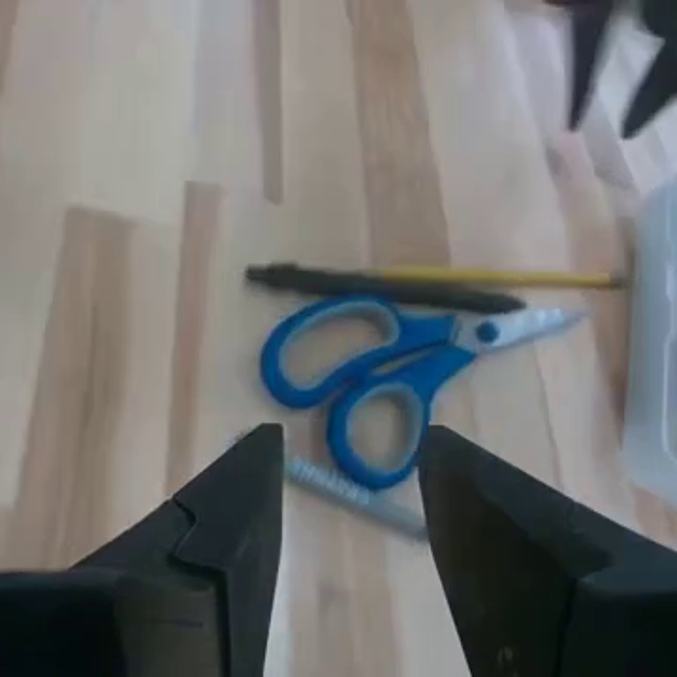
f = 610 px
Q: Work out how far left or right the scissors is from the claw. (Unit: inches)
A: Right 2 inches.
Q: What is the projected distance from the fingertips to the scissors along the approach direction? (Unit: inches)
A: 6 inches.
Q: Figure out whether the yellow pencil at pixel (425, 273) lies left or right of the hand.
A: Right.
Q: What distance separates the yellow pencil at pixel (425, 273) from the camera? (Unit: inches)
A: 11 inches.
